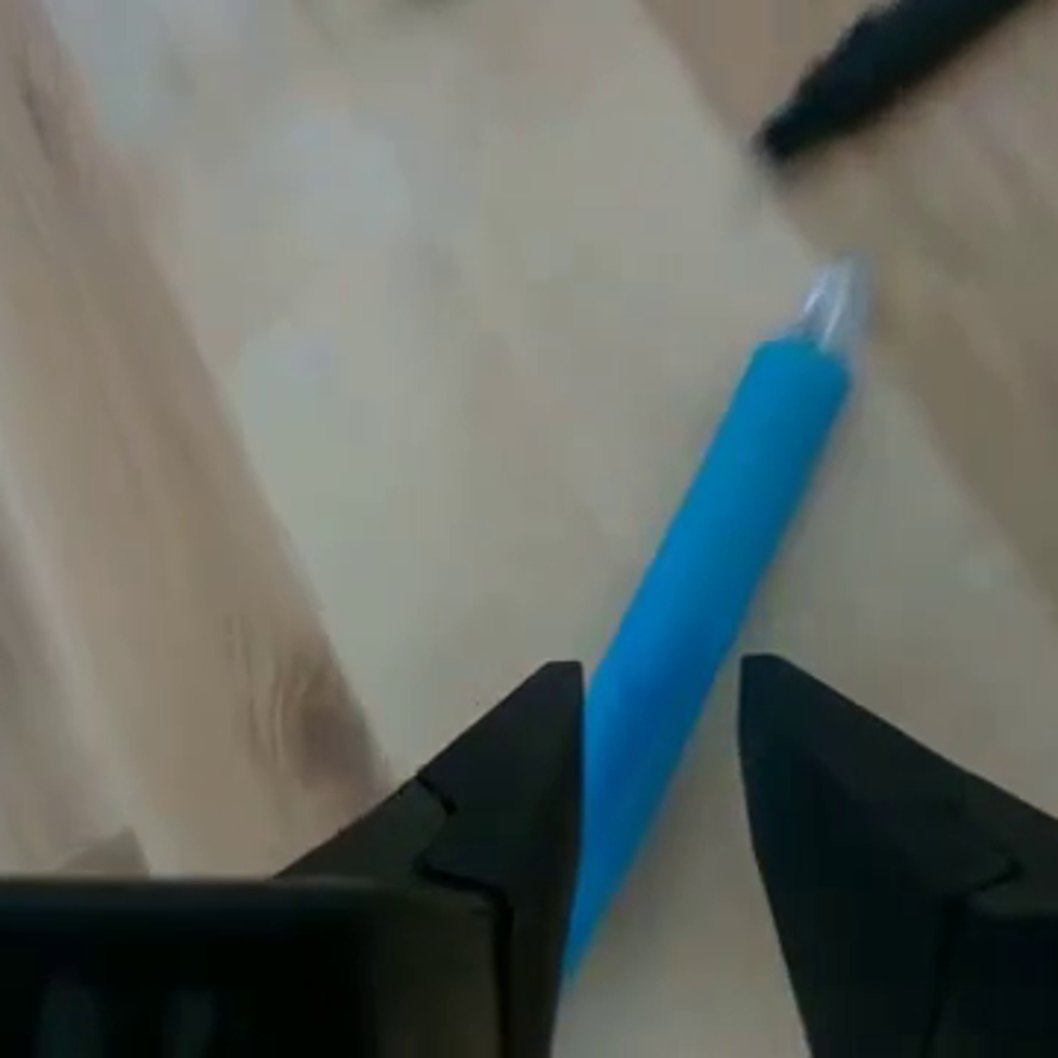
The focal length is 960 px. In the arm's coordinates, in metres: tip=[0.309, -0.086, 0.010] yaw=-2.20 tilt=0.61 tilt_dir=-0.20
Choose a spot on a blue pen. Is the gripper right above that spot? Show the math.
Blue pen: at (662, 662)
Going straight down, the gripper lands at: (681, 707)
Error right in the image ≈ -0.003 m
Error up in the image ≈ 0.005 m
Image right, in the arm's axes = (cos(yaw), sin(yaw)) = (cos(-2.20), sin(-2.20)) = (-0.589, -0.808)
Image up, in the arm's axes = (-sin(yaw), cos(yaw)) = (0.808, -0.589)
Move = error right × image right + error up × image up = -0.003 × (-0.589, -0.808) + 0.005 × (0.808, -0.589) = (0.006, -0.001) m
New position = tip + move = (0.309, -0.086) + (0.006, -0.001) = (0.315, -0.087) m
Distance to move = √(0.006² + (-0.001)²) = 0.006 m
Lined up (within 0.02 m)? 0.006 < 0.02, so yes
